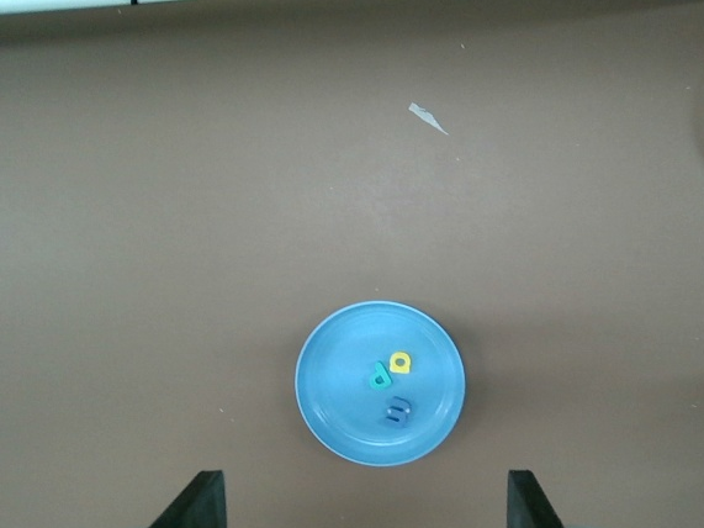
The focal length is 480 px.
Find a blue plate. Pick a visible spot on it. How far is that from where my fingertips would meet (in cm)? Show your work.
Where the fingertips would meet: pixel (368, 481), depth ≈ 16.4 cm
Blue plate: pixel (376, 415), depth ≈ 57.9 cm
Forward = object depth - fingertip depth = 57.9 - 16.4 = 41.5 cm
Right of the fingertips ≈ -1.6 cm
Down from the fingertips ≈ 7.7 cm
Total distance = sqrt(forward^2 + right^2 + down^2) = sqrt(41.5^2 + (-1.6)^2 + 7.7^2) = 42.2 cm
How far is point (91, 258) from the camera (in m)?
0.576
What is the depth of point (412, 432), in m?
0.574
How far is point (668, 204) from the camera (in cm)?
54.8
